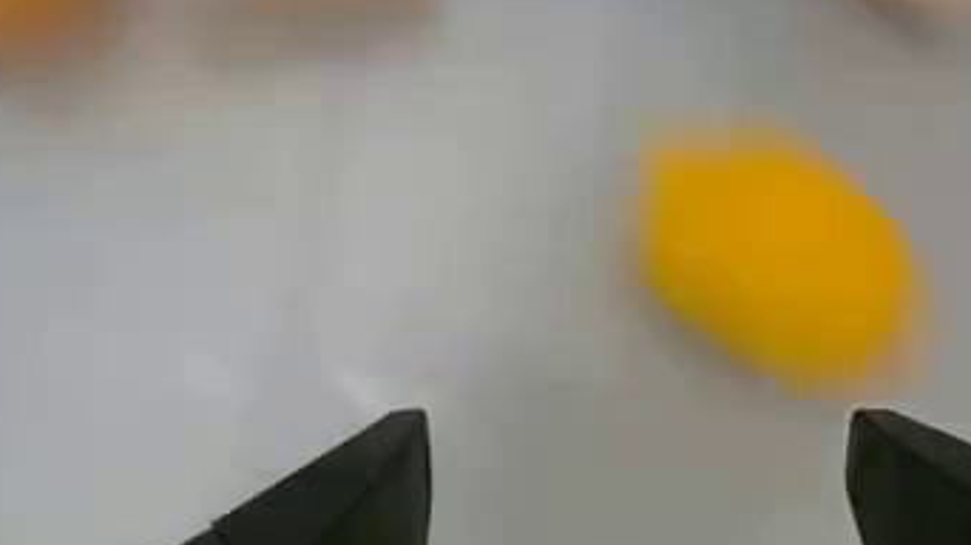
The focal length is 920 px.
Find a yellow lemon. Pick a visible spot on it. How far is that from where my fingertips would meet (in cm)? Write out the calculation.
Where the fingertips would meet: pixel (640, 467), depth: about 11.0 cm
Yellow lemon: pixel (779, 262), depth: about 19.8 cm
Ahead = object depth - fingertip depth = 19.8 - 11.0 = 8.8 cm
Right of the fingertips: about 3.8 cm
Down from the fingertips: about -2.9 cm
Straight-line distance = sqrt(ahead^2 + right^2 + down^2) = sqrt(8.8^2 + 3.8^2 + (-2.9)^2) = 10.0 cm
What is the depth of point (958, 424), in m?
0.240
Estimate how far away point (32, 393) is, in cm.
23.0
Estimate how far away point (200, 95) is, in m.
0.241
